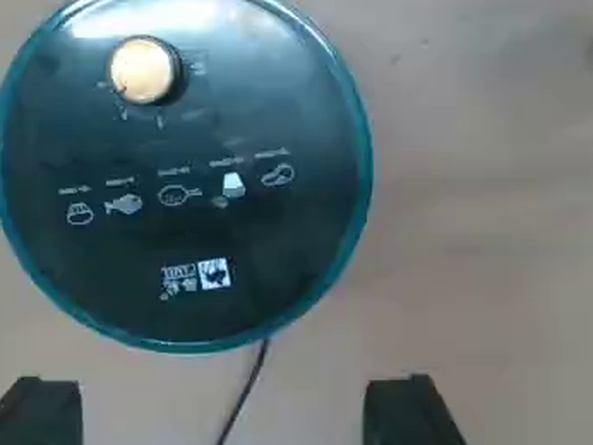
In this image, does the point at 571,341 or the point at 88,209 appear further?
the point at 571,341

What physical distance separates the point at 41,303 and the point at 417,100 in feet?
1.351

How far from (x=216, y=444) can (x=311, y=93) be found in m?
0.452

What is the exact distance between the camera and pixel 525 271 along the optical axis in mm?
625

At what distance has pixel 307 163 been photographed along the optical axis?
1.144ft

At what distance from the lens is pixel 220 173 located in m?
0.351

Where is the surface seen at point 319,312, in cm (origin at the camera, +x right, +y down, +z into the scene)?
(2.1, 8.5, 64.2)

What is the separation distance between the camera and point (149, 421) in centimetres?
67.5

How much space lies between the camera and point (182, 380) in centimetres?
66.4

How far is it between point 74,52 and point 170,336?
16.3 cm

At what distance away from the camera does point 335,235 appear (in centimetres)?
35.7

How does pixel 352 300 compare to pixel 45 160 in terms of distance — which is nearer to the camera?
pixel 45 160

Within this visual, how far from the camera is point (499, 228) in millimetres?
617

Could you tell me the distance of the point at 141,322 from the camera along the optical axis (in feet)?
1.216

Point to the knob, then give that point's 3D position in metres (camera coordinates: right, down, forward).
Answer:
(146, 72), at (-0.074, -0.074, 0.322)

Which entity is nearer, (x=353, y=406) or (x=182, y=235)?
(x=182, y=235)

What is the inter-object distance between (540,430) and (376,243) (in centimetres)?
24.4

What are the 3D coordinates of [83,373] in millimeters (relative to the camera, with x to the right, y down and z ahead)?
(-215, 152, 667)
